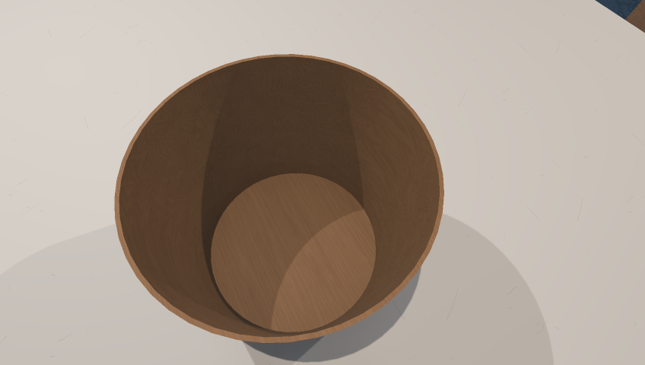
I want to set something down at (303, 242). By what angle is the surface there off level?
0°
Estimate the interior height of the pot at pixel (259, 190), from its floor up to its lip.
17 centimetres
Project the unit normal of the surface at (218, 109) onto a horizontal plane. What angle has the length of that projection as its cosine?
6°
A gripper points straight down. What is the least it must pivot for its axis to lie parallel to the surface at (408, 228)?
7°
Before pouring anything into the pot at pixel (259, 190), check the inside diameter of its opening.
23 centimetres
